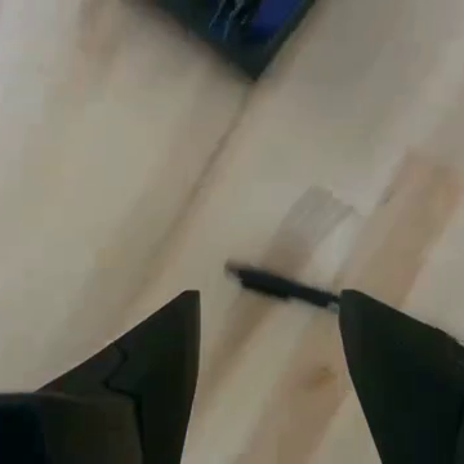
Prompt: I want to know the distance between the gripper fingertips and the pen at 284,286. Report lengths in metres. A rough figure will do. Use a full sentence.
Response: The separation between the fingertips and the pen at 284,286 measures 0.16 meters.

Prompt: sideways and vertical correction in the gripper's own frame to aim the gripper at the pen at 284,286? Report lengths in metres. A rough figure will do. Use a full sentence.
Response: To center the pen at 284,286 on the tool axis, the gripper moves 0.02 meters right and 0.07 meters down.

